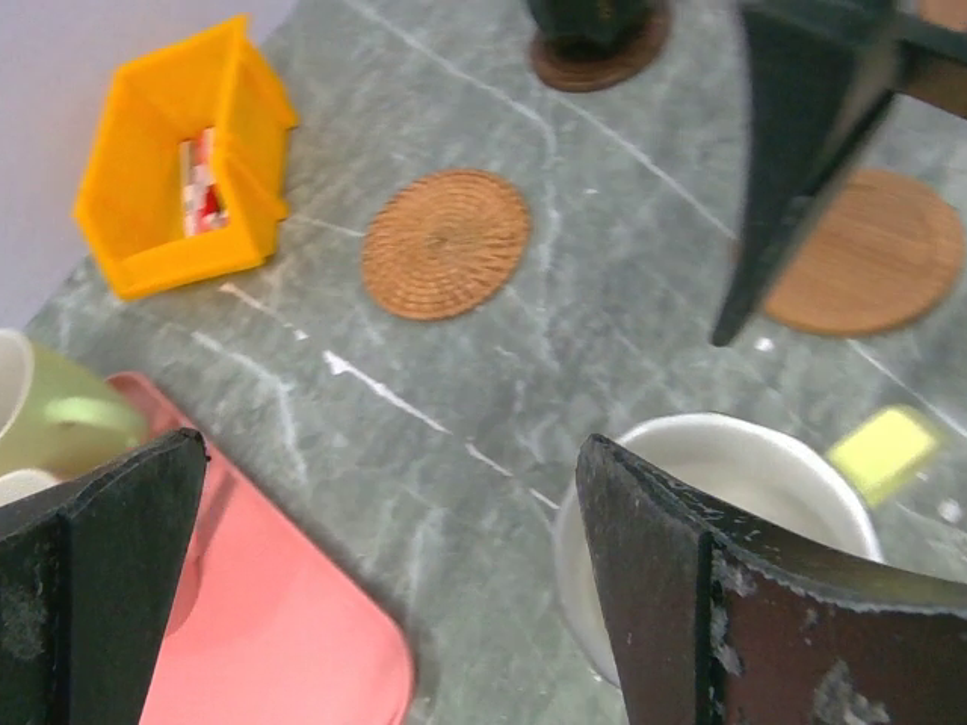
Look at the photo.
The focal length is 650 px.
the orange-yellow plastic bin width across	17.3 centimetres.
viewer distance to the plain orange-brown wooden coaster located at <869, 249>	29.4 centimetres.
the dark brown coaster located at <599, 70> distance to camera	40.0 centimetres.
